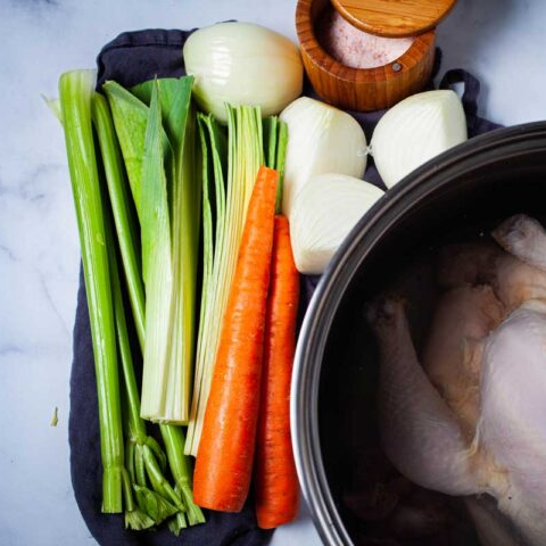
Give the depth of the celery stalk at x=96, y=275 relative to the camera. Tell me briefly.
The estimated depth of the celery stalk at x=96, y=275 from the camera is 64.7 centimetres.
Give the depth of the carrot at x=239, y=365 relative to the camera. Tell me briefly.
The estimated depth of the carrot at x=239, y=365 from the camera is 63.0 centimetres.
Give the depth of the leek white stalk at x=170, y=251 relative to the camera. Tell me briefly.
The estimated depth of the leek white stalk at x=170, y=251 from the camera is 63.8 centimetres.
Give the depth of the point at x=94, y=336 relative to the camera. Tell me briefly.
The estimated depth of the point at x=94, y=336 from the camera is 64.5 centimetres.
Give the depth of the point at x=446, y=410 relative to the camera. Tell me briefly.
The estimated depth of the point at x=446, y=410 from the camera is 61.0 centimetres.
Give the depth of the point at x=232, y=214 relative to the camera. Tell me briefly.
The estimated depth of the point at x=232, y=214 from the camera is 66.3 centimetres.
